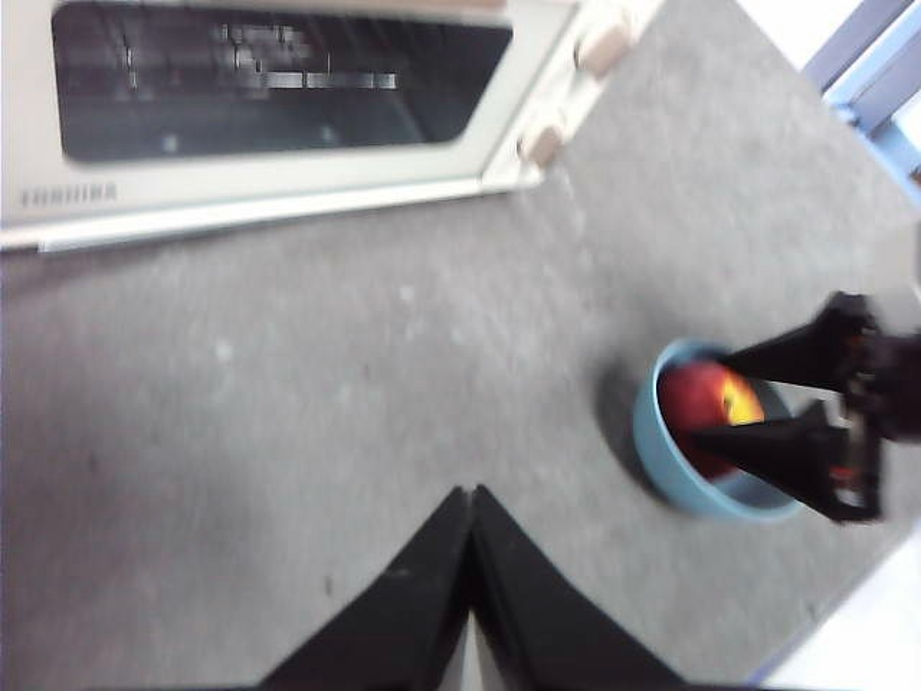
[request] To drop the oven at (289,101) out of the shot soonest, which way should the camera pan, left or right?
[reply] right
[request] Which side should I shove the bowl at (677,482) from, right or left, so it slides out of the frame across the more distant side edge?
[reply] right
